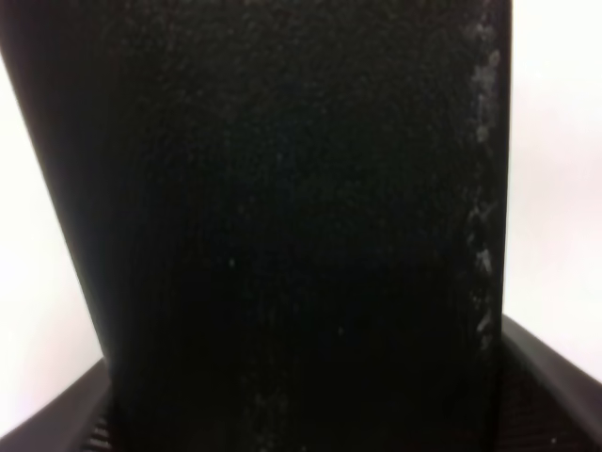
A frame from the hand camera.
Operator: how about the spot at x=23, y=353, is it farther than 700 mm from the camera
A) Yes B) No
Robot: B) No
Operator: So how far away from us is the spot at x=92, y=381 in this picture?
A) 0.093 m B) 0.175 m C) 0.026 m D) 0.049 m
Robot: A) 0.093 m
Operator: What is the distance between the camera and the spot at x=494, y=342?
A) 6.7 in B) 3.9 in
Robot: B) 3.9 in
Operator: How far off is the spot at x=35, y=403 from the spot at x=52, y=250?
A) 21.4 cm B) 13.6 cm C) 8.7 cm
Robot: C) 8.7 cm
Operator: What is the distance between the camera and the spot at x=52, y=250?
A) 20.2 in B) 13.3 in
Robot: B) 13.3 in
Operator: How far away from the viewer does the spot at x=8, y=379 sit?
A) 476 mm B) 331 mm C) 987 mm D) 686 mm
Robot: B) 331 mm
